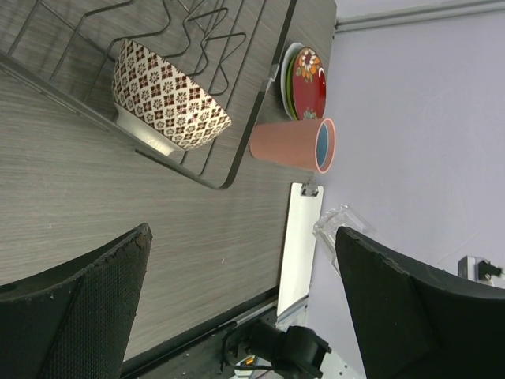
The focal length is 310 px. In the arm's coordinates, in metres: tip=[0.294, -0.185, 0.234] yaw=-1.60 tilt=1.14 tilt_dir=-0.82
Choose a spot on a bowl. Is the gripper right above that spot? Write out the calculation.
Bowl: at (166, 110)
Where the gripper would land: (34, 187)
Offset right in the image ≈ 0.053 m
Offset up in the image ≈ 0.063 m
Image right, in the arm's axes = (cos(yaw), sin(yaw)) = (cos(-1.60), sin(-1.60)) = (-0.029, -1.000)
Image up, in the arm's axes = (-sin(yaw), cos(yaw)) = (1.000, -0.029)
Move = offset right · image right + offset up · image up = 0.053 · (-0.029, -1.000) + 0.063 · (1.000, -0.029) = (0.061, -0.055) m
Target = tip + move = (0.294, -0.185) + (0.061, -0.055) = (0.355, -0.240) m
Length of the move = √(0.061² + (-0.055)²) = 0.082 m
Lined up (within 0.02 m)? 0.082 ≥ 0.02, so no
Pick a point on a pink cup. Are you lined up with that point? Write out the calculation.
Pink cup: at (293, 144)
Where the gripper would land: (34, 187)
Offset right in the image ≈ 0.319 m
Offset up in the image ≈ 0.028 m
Image right, in the arm's axes = (cos(yaw), sin(yaw)) = (cos(-1.60), sin(-1.60)) = (-0.029, -1.000)
Image up, in the arm's axes = (-sin(yaw), cos(yaw)) = (1.000, -0.029)
Move = offset right · image right + offset up · image up = 0.319 · (-0.029, -1.000) + 0.028 · (1.000, -0.029) = (0.019, -0.320) m
Target = tip + move = (0.294, -0.185) + (0.019, -0.320) = (0.313, -0.505) m
Length of the move = √(0.019² + (-0.320)²) = 0.321 m
Lined up (within 0.02 m)? 0.321 ≥ 0.02, so no
